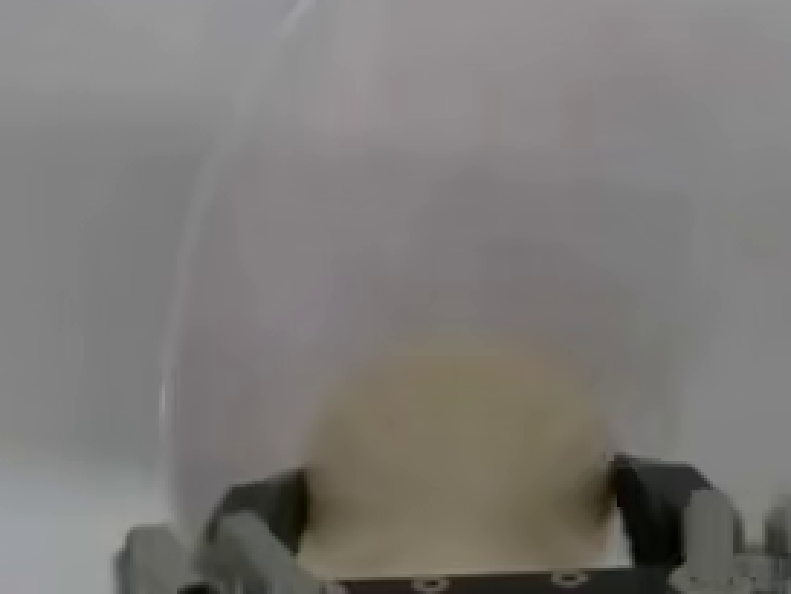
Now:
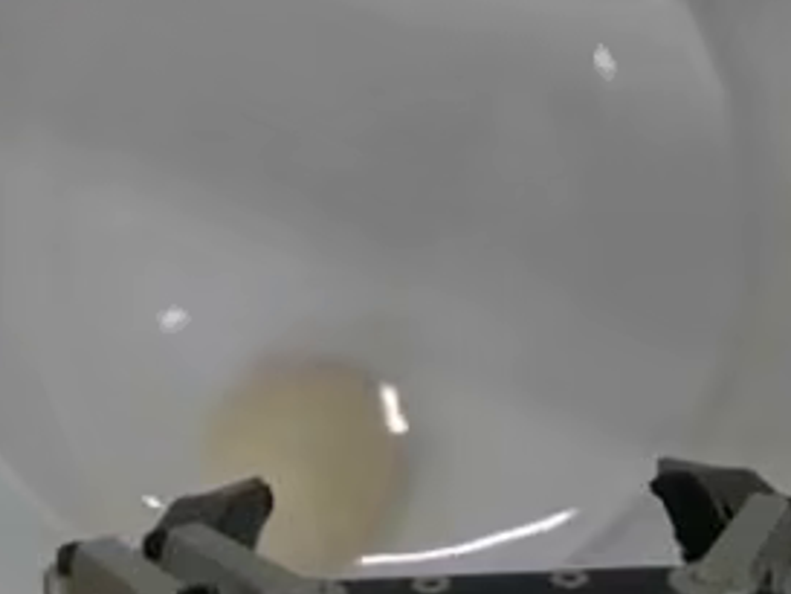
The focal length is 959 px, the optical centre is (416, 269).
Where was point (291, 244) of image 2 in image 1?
[710, 464]
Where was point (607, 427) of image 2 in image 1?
out of view
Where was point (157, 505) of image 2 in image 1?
out of view
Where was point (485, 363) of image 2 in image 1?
out of view
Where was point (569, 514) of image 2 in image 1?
out of view
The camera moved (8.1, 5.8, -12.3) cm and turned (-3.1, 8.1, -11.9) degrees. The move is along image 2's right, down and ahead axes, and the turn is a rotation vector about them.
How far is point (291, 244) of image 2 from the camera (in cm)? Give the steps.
In image 1: (710, 464)
Lens distortion: small
With the camera's turn undone = (710, 464) rotated by (3.1, -8.1, 11.9) degrees = (527, 446)
Parallax in x = 527 − 291 = 236 px
Pixels from centre = 527 − 416 = 111 px
Depth = (focal length × move right − pixels from centre × move ahead) ÷ parallax = (959 × 8.1 − 111 × (-12.3)) ÷ 236 = (7767.9 − (-1365.3)) ÷ 236 = 9133.2 ÷ 236 = 38.7 cm
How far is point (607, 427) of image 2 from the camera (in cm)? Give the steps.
In image 1: out of view, so can't triangulate
Estimated depth ≈ 40.6 cm
